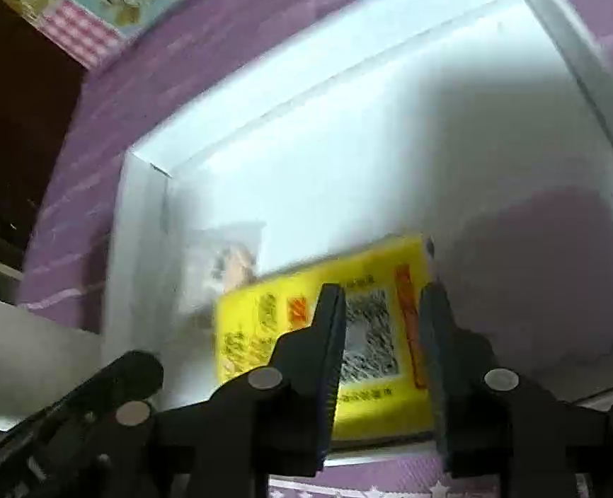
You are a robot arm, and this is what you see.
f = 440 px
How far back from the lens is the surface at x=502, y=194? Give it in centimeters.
16 centimeters.
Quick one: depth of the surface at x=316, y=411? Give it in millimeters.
80 millimeters.
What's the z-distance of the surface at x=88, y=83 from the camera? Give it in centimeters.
59 centimeters.
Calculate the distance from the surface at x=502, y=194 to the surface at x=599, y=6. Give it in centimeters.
11 centimeters.
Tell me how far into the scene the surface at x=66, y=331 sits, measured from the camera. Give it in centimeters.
25 centimeters.
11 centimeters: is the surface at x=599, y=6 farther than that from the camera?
Yes.
